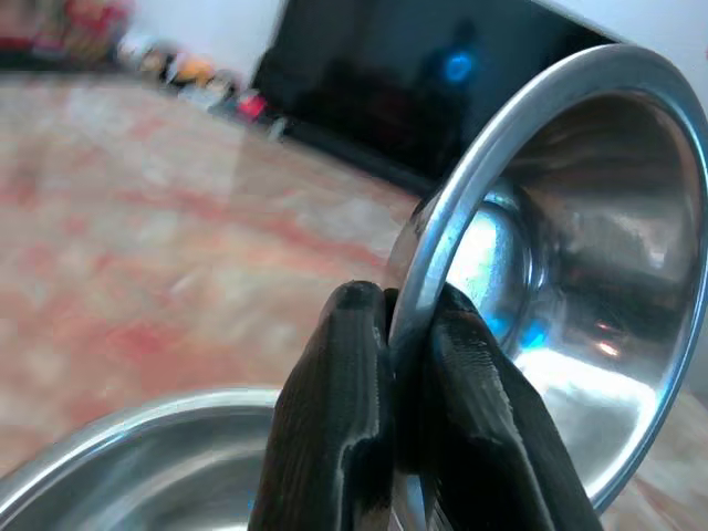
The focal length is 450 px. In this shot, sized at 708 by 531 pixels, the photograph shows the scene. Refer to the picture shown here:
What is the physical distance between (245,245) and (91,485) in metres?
0.274

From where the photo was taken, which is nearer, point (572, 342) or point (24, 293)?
point (572, 342)

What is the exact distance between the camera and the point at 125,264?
312 mm

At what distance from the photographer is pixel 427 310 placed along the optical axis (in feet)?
0.246

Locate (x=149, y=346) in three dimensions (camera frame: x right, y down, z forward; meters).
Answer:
(-0.122, 0.046, 0.255)

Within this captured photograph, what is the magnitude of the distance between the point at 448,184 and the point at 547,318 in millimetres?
101

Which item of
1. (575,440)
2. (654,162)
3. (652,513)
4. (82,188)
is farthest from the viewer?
(82,188)

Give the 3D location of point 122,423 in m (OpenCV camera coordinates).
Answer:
(-0.082, 0.053, 0.151)

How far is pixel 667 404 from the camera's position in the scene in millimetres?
145

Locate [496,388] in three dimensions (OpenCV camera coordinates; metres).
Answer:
(0.019, 0.017, 0.062)

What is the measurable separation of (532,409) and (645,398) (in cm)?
11.2

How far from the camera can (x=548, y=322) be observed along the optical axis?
0.158m

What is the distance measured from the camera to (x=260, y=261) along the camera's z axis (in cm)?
38.4

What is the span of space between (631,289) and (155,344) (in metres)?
0.240

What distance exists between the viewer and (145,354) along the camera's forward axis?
0.818 feet

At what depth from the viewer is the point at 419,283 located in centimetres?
7.4

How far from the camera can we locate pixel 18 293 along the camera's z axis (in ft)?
0.827

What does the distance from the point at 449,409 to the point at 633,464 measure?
11.8 centimetres

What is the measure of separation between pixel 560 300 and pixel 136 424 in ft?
0.501

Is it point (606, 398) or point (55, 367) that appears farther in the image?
point (55, 367)

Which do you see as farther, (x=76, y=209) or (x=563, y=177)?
(x=76, y=209)

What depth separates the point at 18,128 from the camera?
435 mm

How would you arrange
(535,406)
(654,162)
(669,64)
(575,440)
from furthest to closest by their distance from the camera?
(575,440)
(654,162)
(669,64)
(535,406)
